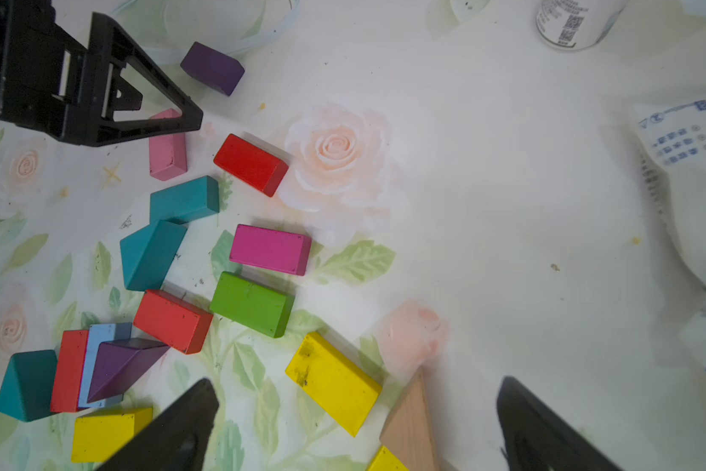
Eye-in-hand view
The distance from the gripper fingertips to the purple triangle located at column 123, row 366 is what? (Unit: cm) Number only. 21.8
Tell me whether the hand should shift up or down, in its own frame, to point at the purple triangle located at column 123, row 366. down
